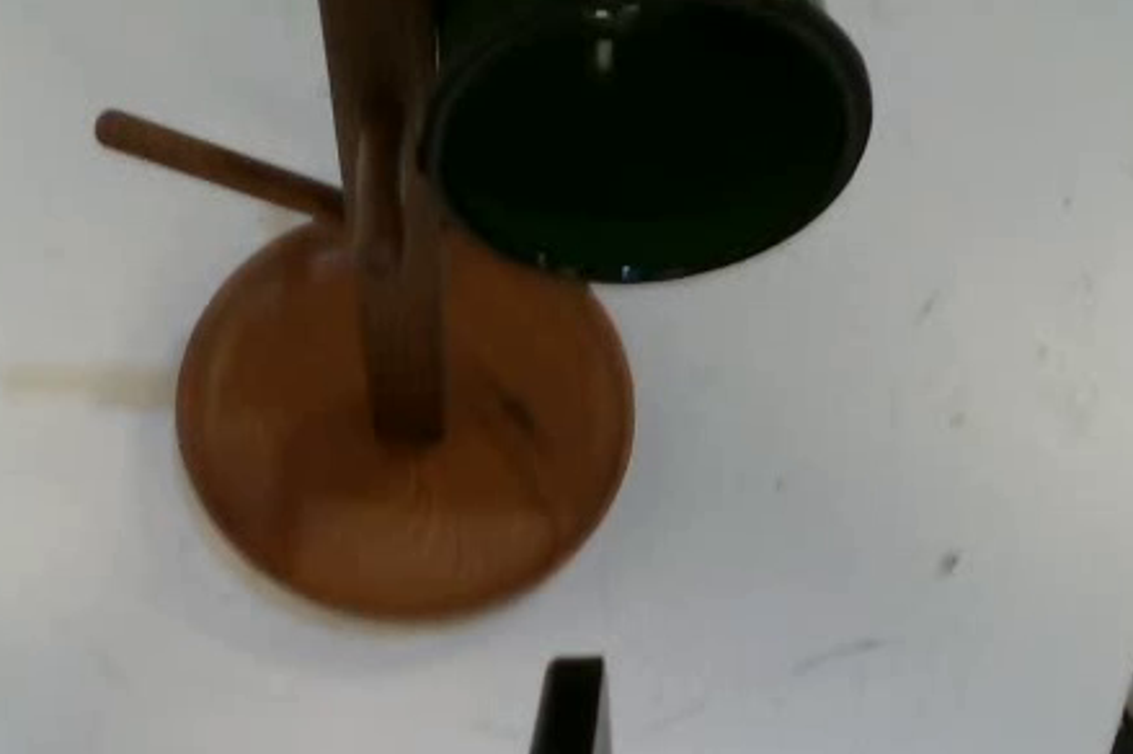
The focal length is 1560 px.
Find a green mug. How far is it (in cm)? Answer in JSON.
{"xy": [649, 107], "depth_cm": 34.7}
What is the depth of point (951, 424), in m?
0.55
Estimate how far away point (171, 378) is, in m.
0.53
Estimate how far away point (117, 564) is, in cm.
50.3
